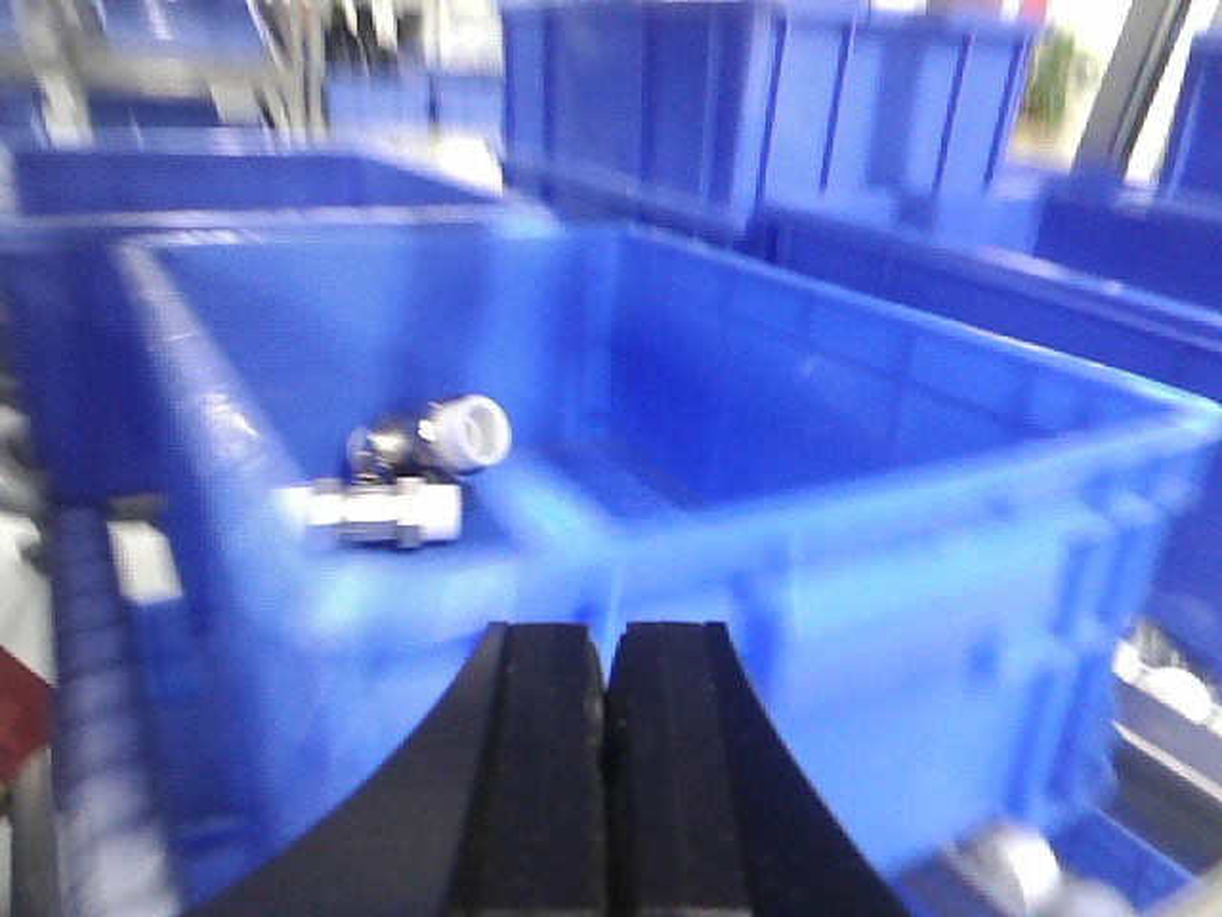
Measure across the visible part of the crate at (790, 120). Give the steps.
Physical size ≈ 49.0 cm
Opposite edges: (506, 113), (1011, 127)
Size in the image = √((1011 - 506)² + (127 - 113)²) = 505 px
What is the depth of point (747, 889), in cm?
6.7
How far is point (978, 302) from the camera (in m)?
0.564
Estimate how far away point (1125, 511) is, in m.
0.306
